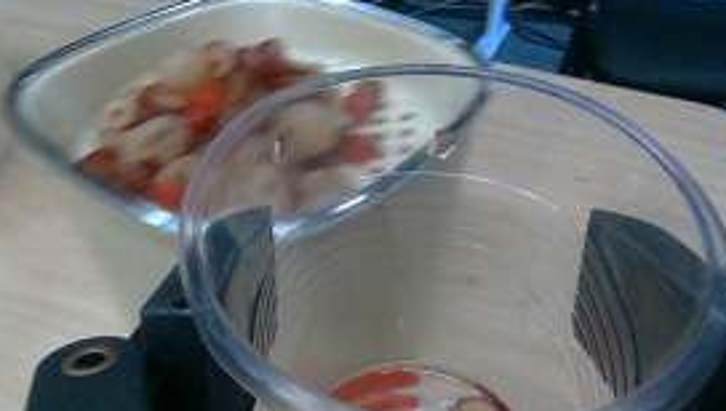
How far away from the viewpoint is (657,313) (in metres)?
0.083

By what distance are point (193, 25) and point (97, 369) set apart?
0.209 meters

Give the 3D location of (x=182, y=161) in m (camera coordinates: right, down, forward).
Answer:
(-0.056, -0.014, 0.183)

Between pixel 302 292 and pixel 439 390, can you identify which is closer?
pixel 302 292

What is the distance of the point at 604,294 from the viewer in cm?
9.9

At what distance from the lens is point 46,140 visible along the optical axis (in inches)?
7.21

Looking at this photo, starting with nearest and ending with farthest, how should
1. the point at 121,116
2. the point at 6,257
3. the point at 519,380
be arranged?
1. the point at 519,380
2. the point at 121,116
3. the point at 6,257

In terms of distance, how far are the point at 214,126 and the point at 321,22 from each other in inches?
3.49

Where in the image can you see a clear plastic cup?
(460,308)

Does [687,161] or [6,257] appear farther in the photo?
[687,161]

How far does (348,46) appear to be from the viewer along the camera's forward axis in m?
0.252

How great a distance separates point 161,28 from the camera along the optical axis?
239mm

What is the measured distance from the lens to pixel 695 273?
7.6cm

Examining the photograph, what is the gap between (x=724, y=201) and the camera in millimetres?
356

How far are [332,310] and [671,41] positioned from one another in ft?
3.299

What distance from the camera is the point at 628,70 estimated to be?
88.2 centimetres

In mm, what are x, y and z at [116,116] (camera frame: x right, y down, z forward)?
(-87, -31, 206)
